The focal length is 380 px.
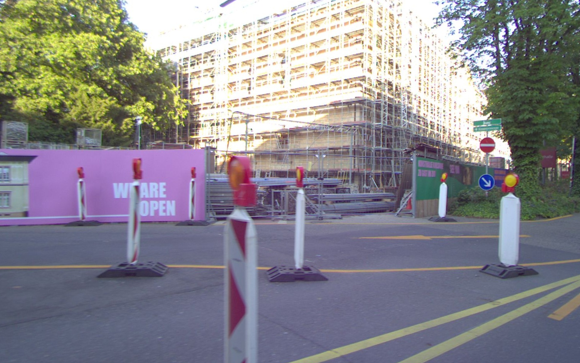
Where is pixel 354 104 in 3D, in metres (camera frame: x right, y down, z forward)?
(6.07, -6.94, 35.31)

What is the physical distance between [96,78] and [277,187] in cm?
3187

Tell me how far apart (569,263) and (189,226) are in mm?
7955

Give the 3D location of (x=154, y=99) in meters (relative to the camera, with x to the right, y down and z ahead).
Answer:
(-14.63, -8.52, 41.42)

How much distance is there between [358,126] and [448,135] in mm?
28552

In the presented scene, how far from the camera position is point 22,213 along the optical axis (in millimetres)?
10433

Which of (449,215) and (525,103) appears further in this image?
(525,103)

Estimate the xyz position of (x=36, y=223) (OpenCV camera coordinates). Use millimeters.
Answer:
(-6744, 1073, 10348)

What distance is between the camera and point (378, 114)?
3854 centimetres

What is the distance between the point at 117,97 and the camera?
40715 mm

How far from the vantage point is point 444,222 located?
11.3 meters

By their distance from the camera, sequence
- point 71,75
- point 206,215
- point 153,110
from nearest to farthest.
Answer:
point 206,215, point 71,75, point 153,110

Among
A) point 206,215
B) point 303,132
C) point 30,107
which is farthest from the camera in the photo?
point 303,132

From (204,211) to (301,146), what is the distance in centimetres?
2728

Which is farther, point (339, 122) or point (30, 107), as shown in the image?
point (339, 122)

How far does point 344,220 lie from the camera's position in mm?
10712

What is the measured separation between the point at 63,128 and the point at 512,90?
31.3 metres

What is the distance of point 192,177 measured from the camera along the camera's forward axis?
10.5 meters

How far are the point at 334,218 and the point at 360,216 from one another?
1.11 m

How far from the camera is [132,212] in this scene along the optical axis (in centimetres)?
522

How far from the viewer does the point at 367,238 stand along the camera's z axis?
830 centimetres

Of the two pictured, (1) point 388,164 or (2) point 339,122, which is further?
(1) point 388,164

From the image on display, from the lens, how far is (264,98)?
43.3 meters
